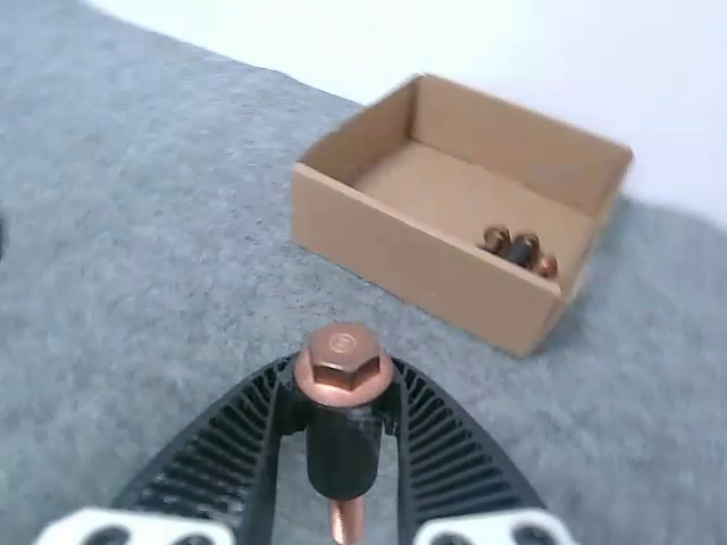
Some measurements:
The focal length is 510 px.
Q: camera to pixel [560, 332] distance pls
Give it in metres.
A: approximately 0.348 m
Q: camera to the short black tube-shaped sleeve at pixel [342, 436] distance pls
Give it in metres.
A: approximately 0.120 m
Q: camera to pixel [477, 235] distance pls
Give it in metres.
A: approximately 0.407 m
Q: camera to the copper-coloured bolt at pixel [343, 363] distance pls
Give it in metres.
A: approximately 0.116 m
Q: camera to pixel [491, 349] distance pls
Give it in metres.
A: approximately 0.332 m
